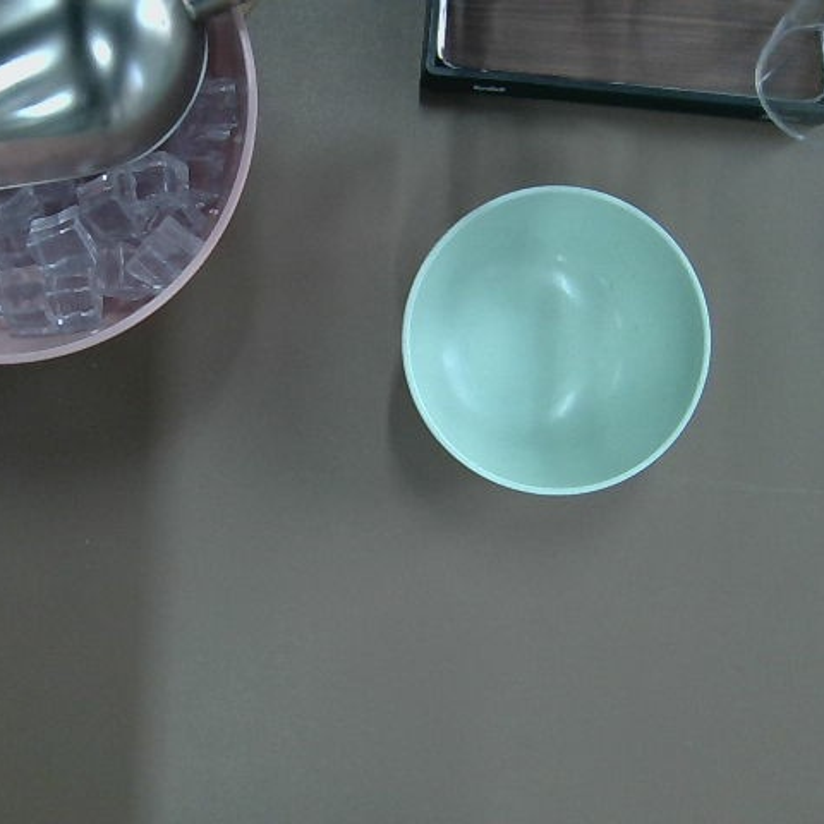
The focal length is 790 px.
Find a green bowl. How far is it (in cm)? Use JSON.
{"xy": [557, 335], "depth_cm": 39.5}
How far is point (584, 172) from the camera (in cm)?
40.5
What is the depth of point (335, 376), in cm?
40.1
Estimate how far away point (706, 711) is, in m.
0.405
